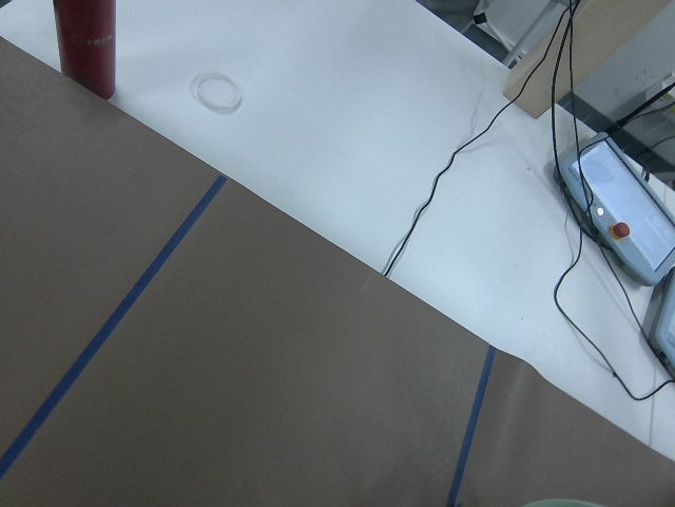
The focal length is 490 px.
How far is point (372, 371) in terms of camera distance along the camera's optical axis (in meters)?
0.554

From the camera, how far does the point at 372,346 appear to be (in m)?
0.566

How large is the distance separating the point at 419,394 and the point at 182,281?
29.4 centimetres

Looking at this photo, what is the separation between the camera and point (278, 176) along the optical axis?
0.709 m

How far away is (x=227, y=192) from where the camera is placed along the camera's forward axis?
566 millimetres

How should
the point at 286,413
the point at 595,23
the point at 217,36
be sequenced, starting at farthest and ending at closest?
1. the point at 595,23
2. the point at 217,36
3. the point at 286,413

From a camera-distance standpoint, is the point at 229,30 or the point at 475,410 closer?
the point at 475,410

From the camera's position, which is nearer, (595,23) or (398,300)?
(398,300)

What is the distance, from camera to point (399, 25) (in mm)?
958

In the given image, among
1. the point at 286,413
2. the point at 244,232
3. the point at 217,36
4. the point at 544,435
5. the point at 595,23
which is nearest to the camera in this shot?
the point at 286,413

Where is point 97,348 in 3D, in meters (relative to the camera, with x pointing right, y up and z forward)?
(-0.223, -0.086, 0.455)

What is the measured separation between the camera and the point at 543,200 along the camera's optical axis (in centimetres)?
94.0

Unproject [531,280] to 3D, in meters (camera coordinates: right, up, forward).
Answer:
(0.336, -0.043, 0.851)

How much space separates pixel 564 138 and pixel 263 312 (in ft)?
2.675

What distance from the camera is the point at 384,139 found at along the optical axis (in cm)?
82.3

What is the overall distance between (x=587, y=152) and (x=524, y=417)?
63.3 centimetres

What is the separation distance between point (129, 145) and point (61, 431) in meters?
0.301

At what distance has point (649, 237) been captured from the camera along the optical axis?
985mm

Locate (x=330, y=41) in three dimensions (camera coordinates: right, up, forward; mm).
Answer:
(-12, 376, 861)

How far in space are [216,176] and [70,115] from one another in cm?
16.6

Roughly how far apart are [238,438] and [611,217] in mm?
832

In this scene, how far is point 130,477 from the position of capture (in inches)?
16.79

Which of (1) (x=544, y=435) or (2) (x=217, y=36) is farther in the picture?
(2) (x=217, y=36)
